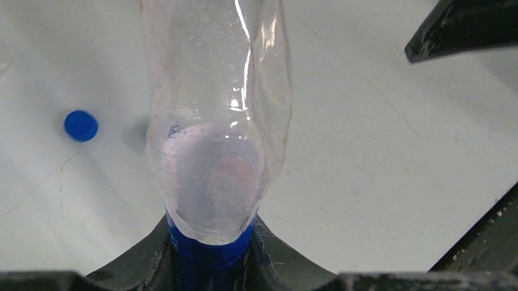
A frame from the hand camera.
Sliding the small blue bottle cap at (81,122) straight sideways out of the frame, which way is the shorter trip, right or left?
left
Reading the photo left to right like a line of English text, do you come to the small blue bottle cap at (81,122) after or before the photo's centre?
before
